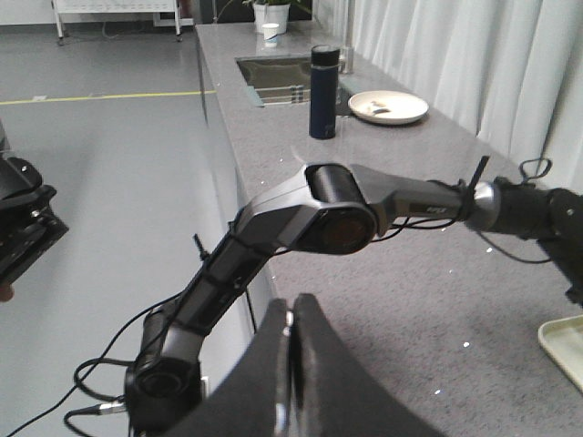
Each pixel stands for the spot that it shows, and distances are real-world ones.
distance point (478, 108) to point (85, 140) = 274 centimetres
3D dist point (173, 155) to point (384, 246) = 243 centimetres
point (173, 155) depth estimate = 298 centimetres
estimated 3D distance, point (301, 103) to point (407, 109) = 31 centimetres
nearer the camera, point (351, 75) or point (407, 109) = point (407, 109)
